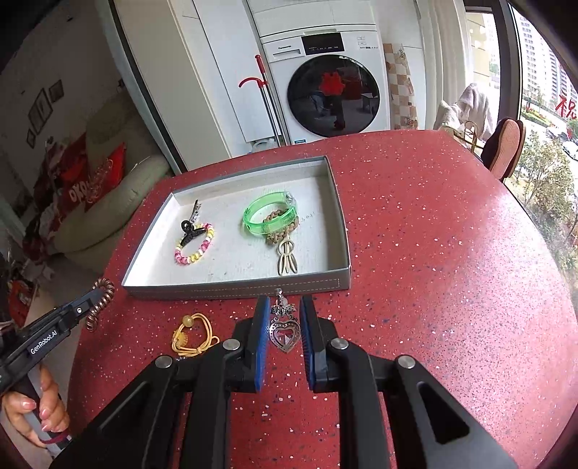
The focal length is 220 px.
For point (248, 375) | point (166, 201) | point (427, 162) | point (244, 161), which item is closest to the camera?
point (248, 375)

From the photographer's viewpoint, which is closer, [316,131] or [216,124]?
[216,124]

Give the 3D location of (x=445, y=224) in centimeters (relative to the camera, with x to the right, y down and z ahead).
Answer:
(20.4, -2.7, 22.4)

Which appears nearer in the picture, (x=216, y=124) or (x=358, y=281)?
(x=358, y=281)

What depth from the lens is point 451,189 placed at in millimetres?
257

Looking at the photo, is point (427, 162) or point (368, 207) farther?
point (427, 162)

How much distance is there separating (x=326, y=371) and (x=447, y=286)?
188 mm

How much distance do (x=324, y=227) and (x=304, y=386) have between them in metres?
0.180

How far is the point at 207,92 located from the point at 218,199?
75.4 cm

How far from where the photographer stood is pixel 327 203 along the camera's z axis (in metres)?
0.293

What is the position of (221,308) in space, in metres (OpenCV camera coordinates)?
(-0.067, 0.068, 0.232)

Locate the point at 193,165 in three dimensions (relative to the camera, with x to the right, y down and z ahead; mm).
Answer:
(-467, -425, 1041)

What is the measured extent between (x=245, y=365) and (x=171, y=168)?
4.254ft

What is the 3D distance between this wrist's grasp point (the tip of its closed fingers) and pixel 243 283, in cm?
8.4

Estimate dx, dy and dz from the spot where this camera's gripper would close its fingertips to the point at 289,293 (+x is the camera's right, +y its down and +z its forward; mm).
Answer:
(6, 11, 90)

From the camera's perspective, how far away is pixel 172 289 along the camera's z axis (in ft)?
0.747

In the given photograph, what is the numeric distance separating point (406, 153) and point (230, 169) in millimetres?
361

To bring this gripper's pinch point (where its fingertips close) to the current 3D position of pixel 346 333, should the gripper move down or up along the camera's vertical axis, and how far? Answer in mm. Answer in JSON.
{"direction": "down", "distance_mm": 42}

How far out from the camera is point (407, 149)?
0.347m

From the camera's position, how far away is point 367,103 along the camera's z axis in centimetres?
96.1

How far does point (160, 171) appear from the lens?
97.5 centimetres

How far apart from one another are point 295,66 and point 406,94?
65.1 centimetres

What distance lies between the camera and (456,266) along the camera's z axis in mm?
186

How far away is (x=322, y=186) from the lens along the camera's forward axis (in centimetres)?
32.2

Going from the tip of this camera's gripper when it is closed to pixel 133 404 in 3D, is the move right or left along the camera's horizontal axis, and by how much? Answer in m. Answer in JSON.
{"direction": "left", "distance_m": 0.046}

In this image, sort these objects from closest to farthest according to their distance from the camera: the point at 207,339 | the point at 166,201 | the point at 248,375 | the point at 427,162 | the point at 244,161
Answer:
the point at 248,375
the point at 207,339
the point at 427,162
the point at 166,201
the point at 244,161

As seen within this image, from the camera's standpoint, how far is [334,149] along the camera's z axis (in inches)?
15.71
